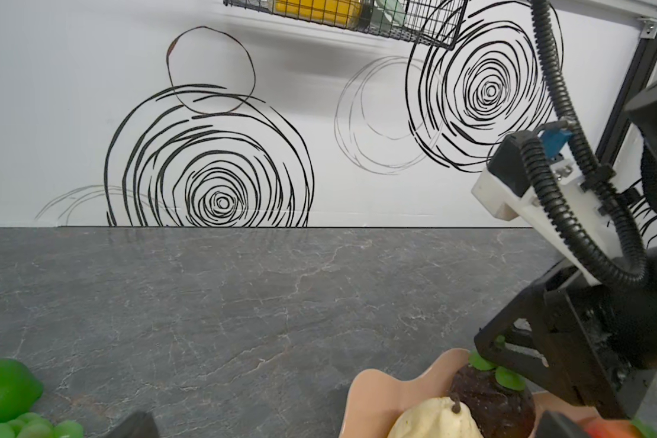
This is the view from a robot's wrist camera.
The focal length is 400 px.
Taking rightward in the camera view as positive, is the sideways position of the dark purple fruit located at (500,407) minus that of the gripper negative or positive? positive
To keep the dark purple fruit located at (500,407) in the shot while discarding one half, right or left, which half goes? left
